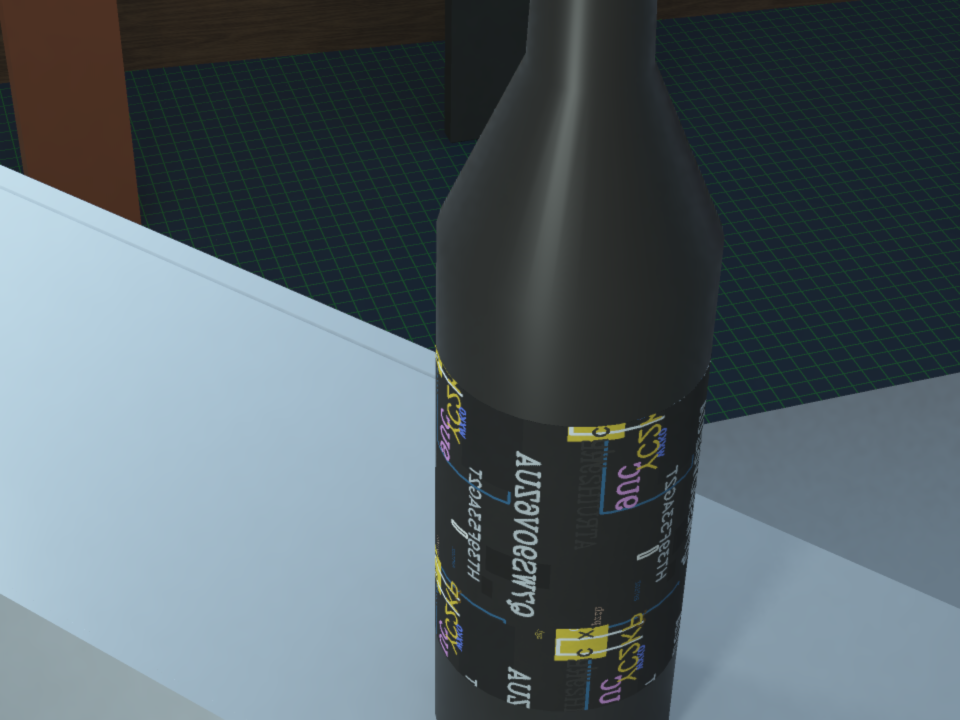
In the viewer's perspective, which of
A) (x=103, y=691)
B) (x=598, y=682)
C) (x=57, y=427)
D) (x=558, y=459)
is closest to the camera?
(x=558, y=459)

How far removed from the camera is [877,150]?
3.530m

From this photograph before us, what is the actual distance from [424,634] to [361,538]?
5.2cm

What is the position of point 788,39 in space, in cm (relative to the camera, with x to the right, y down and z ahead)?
(61.8, -64.2, 385.3)

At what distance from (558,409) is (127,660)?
21.2cm

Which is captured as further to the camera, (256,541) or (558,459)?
(256,541)

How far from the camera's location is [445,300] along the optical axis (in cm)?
50.4

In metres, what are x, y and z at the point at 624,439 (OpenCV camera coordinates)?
(0.038, 0.021, 0.505)

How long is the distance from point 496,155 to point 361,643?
0.222 metres

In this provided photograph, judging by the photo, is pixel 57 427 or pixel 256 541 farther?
pixel 57 427

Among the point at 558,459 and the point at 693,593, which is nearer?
the point at 558,459

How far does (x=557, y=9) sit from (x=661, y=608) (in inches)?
7.50

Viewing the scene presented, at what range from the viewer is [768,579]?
669mm

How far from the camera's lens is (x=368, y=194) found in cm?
338.8

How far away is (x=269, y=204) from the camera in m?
3.358

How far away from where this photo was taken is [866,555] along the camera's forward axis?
1422 mm

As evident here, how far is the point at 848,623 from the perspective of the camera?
2.143 feet

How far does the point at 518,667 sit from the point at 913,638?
0.162 m

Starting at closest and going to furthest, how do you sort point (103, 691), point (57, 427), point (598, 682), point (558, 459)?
point (558, 459) → point (598, 682) → point (103, 691) → point (57, 427)

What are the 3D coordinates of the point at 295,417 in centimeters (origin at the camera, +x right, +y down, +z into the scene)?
(-7.0, 2.2, 73.4)

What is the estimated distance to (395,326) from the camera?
10.133ft

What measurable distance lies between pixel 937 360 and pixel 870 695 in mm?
2489

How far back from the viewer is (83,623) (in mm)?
647
